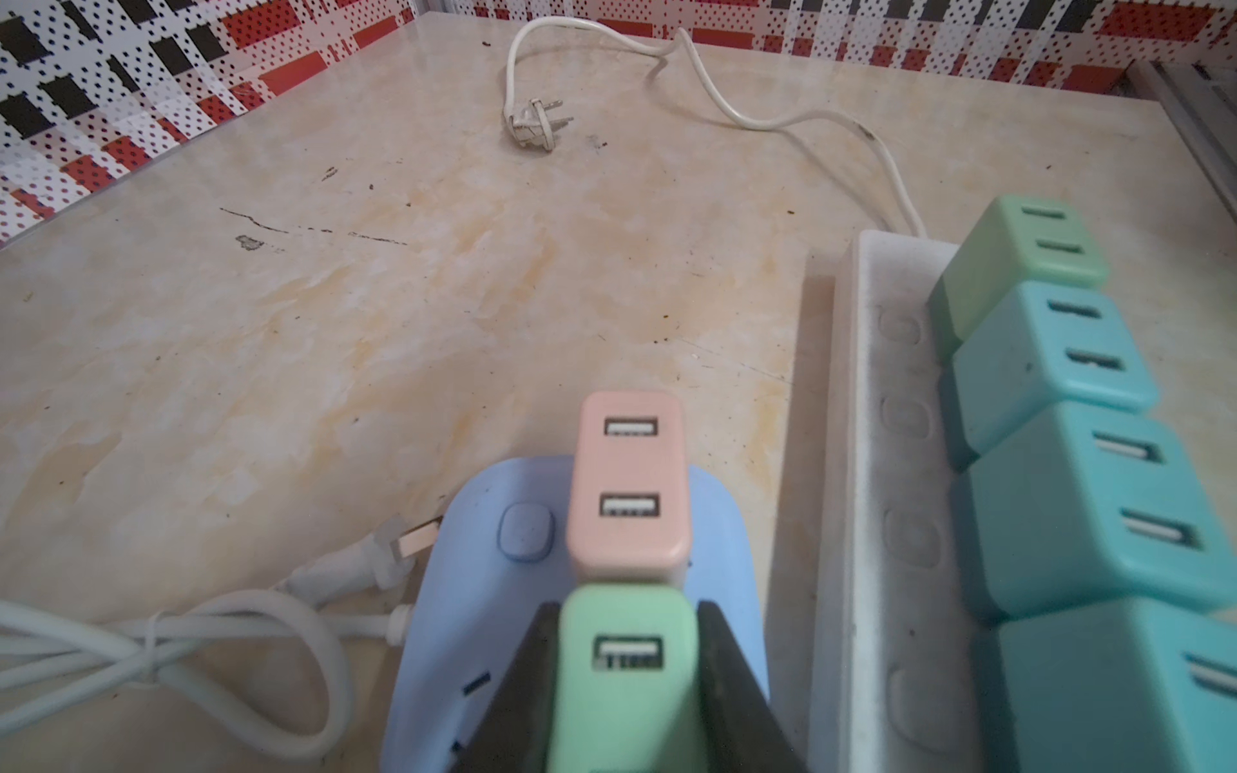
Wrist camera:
Give a pixel on the pink plug, and its distance along the optical axis in inches. Answer skip if you can't see it.
[629, 482], 4 inches
Where in the image do you see the long white strip, and how far from the camera (in inches)? Answer skip if you can't see it.
[870, 401], 6 inches
So how far away from us is the blue power strip in this picture in inches? A rough figure will do. Leave out the unit. Answer skip if you can't see it.
5
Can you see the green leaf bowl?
Nope.
Where in the image do you see a green plug, and how far from the camera (in inches)? Answer skip if you can't see it.
[625, 668], 3 inches
